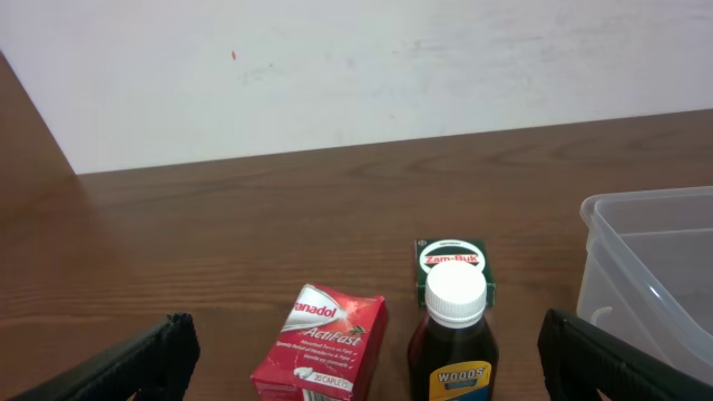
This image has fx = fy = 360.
The picture puts the green Zam-Buk box near (437, 251) at a depth of 32.9 cm.
The estimated width of the white cap near (457, 279) is 2.9 cm.
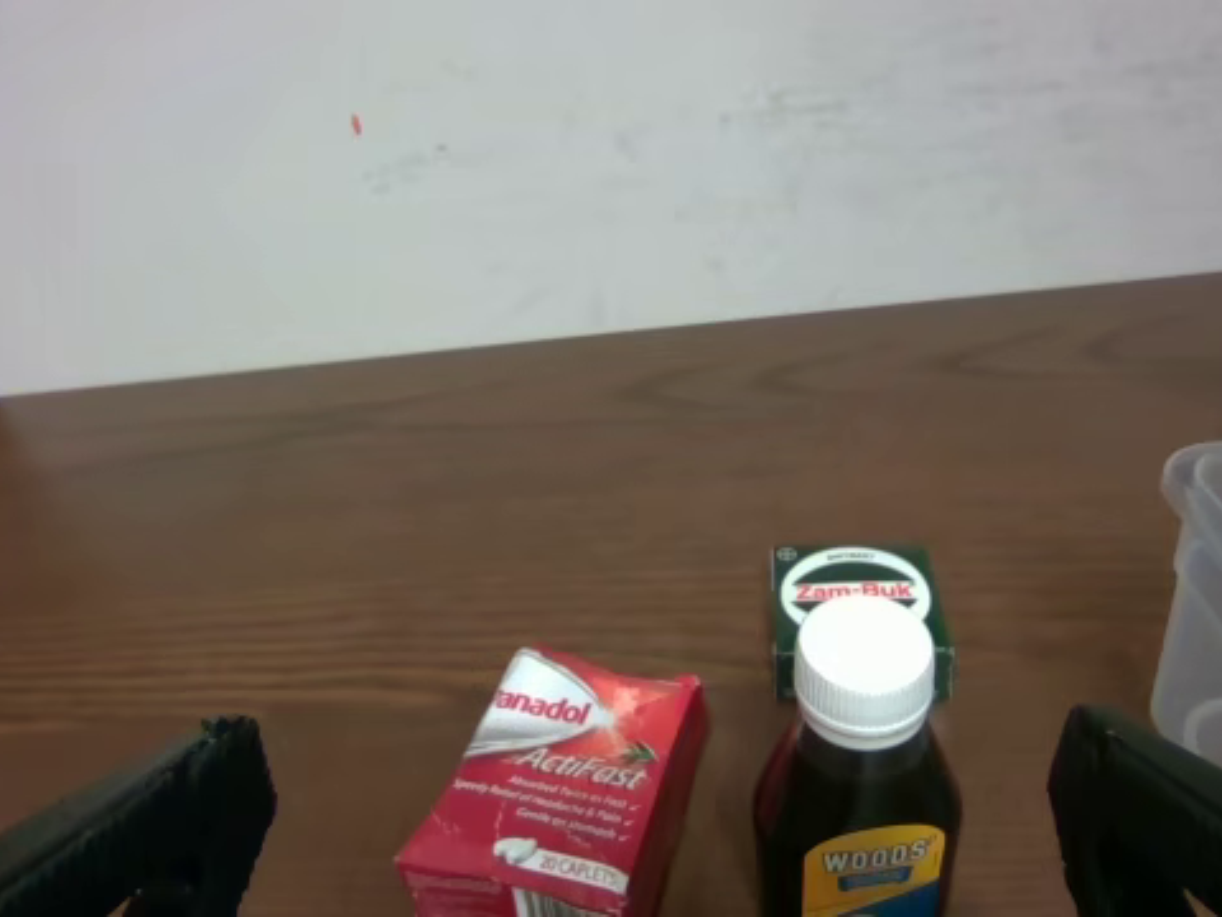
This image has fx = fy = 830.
The picture puts the white cap near (864, 666) at a depth of 17.7 cm.
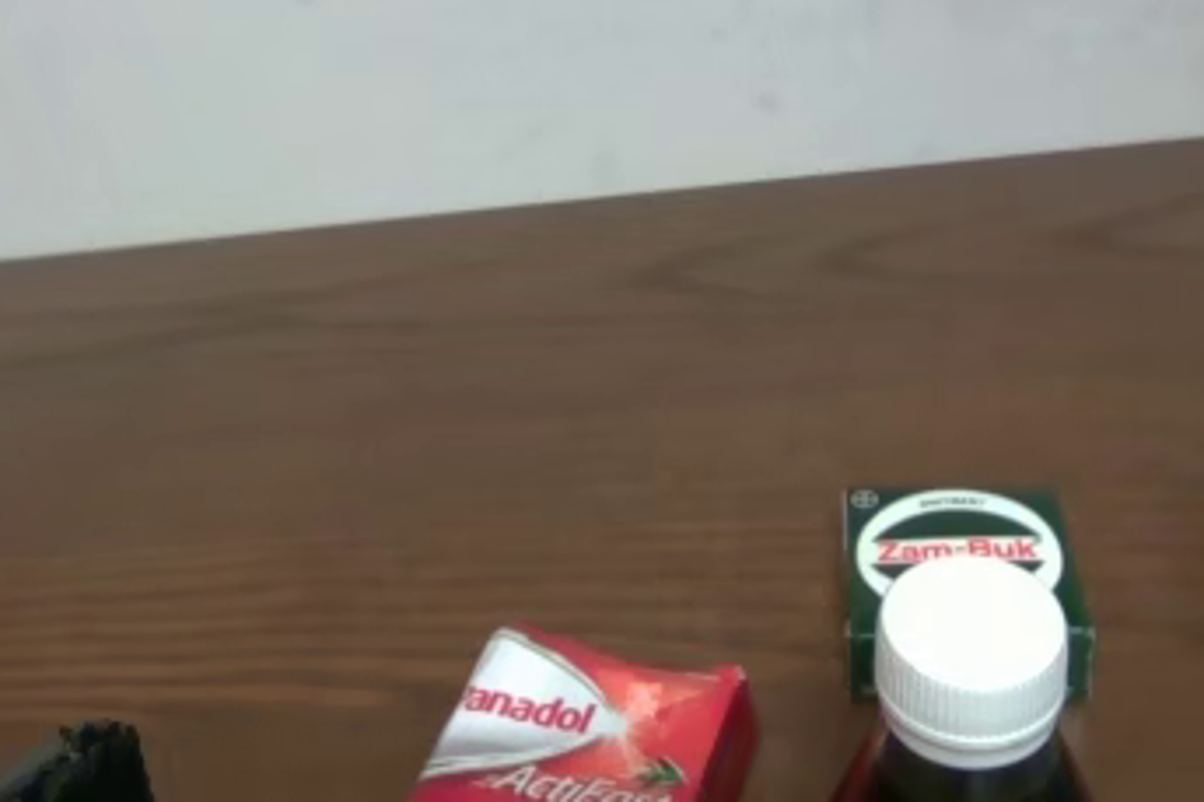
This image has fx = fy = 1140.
The picture puts the white cap near (971, 649) at a depth of 17.8 cm.
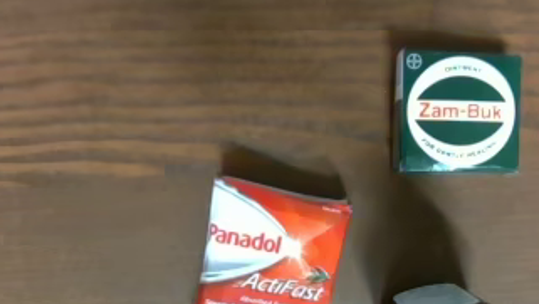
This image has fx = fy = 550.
The picture puts the green Zam-Buk box near (457, 88) at a depth of 27.9 cm.
